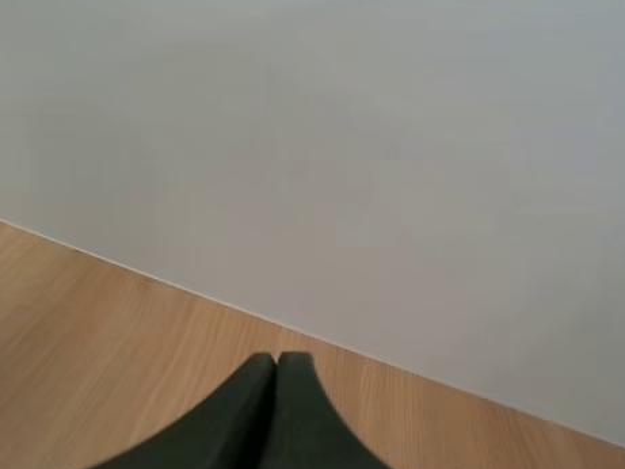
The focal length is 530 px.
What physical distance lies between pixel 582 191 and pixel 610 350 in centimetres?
17.3

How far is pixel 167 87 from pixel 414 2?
19.5cm

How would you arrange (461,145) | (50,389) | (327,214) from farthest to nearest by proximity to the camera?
(327,214) → (461,145) → (50,389)

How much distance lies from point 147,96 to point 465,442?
1.306 ft

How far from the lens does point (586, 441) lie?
520 mm

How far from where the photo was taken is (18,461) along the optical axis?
12.63 inches

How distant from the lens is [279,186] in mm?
440

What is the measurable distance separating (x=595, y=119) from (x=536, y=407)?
0.296m

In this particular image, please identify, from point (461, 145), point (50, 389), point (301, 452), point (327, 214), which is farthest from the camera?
point (327, 214)

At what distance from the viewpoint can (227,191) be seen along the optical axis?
447 mm

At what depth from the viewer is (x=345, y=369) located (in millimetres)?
486

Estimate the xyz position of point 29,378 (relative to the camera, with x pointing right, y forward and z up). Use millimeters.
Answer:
(-194, 368, -99)

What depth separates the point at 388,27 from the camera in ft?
1.220

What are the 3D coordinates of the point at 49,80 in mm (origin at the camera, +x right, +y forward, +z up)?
(-205, 417, 120)

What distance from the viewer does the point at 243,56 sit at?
1.286 feet

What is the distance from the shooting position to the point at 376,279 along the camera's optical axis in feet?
1.553

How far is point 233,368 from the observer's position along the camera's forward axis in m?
0.440

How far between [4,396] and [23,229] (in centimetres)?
18.6

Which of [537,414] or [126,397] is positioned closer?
[126,397]

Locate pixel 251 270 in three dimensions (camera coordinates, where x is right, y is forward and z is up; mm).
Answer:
(-55, 482, -33)

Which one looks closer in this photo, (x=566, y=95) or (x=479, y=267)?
(x=566, y=95)

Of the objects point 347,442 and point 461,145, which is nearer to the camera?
point 347,442

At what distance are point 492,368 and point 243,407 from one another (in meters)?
0.471
